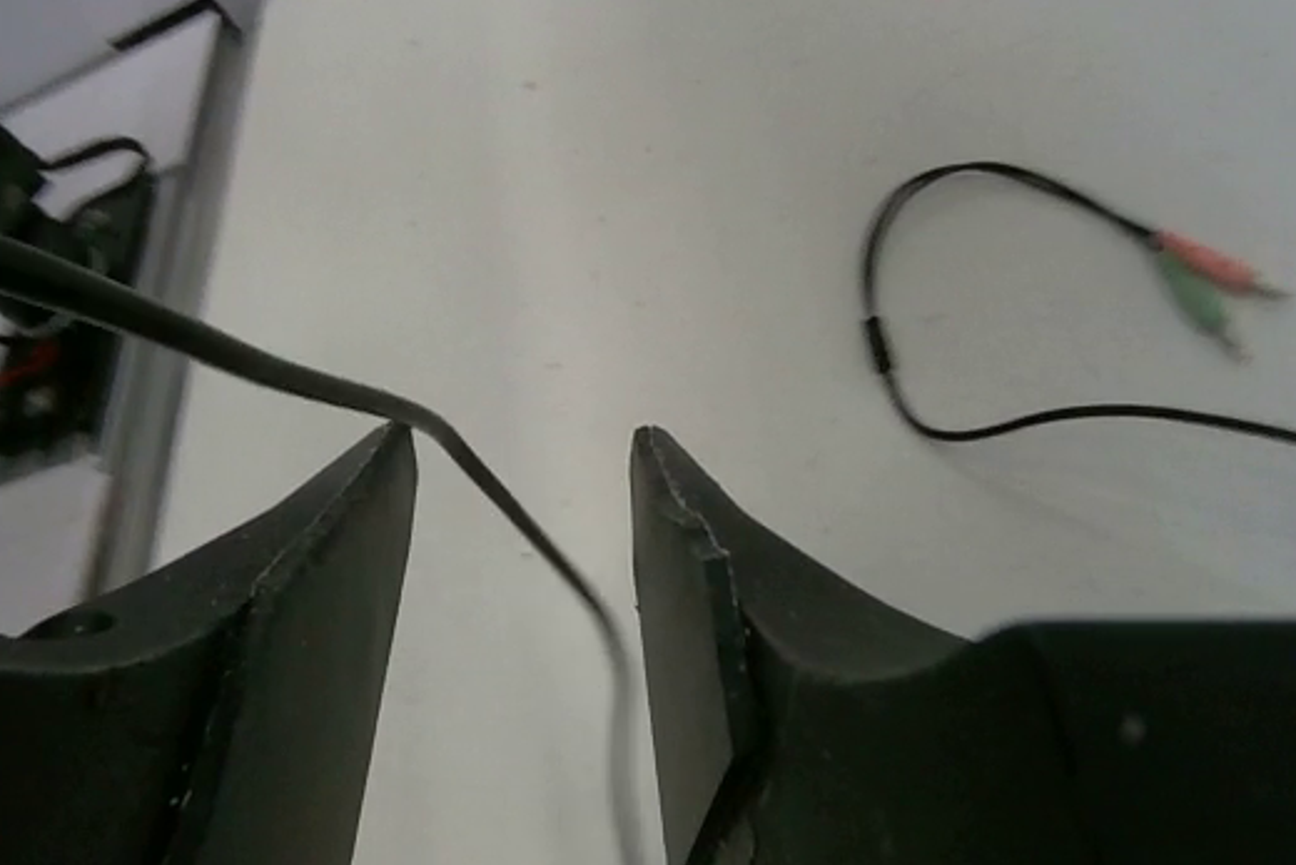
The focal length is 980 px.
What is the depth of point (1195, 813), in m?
0.031
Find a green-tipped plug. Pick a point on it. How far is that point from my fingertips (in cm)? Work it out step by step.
Where the fingertips would meet: at (520, 450), depth ≈ 14.9 cm
Green-tipped plug: at (1200, 302), depth ≈ 31.0 cm
Ahead = object depth - fingertip depth = 31.0 - 14.9 = 16.1 cm
Right of the fingertips ≈ 21.1 cm
Down from the fingertips ≈ -2.9 cm
Straight-line distance = sqrt(ahead^2 + right^2 + down^2) = sqrt(16.1^2 + 21.1^2 + (-2.9)^2) = 26.7 cm
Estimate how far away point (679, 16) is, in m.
0.532
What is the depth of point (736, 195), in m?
0.431
